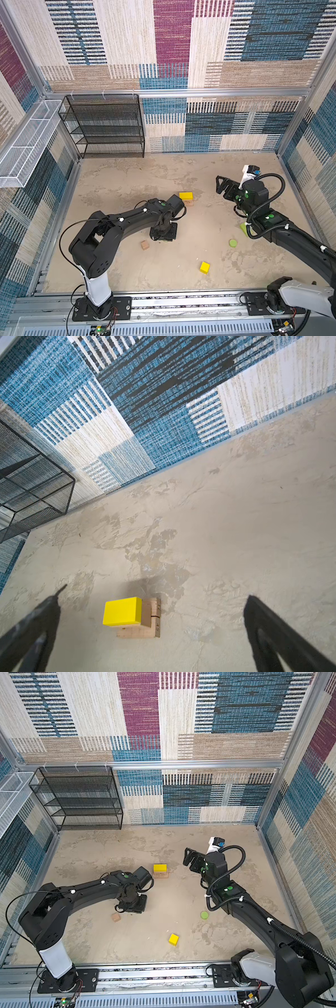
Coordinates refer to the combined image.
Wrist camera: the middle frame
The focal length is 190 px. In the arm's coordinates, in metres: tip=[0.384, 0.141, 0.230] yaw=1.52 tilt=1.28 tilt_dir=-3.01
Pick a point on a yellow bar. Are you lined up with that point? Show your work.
Yellow bar: pixel (123, 611)
Going straight down, the gripper lands at: (243, 658)
Gap right in the picture ≈ -0.141 m
Gap up in the picture ≈ 0.055 m
Picture right, in the arm's axes = (cos(yaw), sin(yaw)) = (cos(1.52), sin(1.52)) = (0.051, 0.999)
Picture up, in the arm's axes = (-sin(yaw), cos(yaw)) = (-0.999, 0.051)
Move = gap right × picture right + gap up × picture up = -0.141 × (0.051, 0.999) + 0.055 × (-0.999, 0.051) = (-0.062, -0.138) m
Target = tip + move = (0.384, 0.141) + (-0.062, -0.138) = (0.322, 0.003) m
Length of the move = √((-0.062)² + (-0.138)²) = 0.151 m
Lined up (within 0.02 m)? 0.151 ≥ 0.02, so no
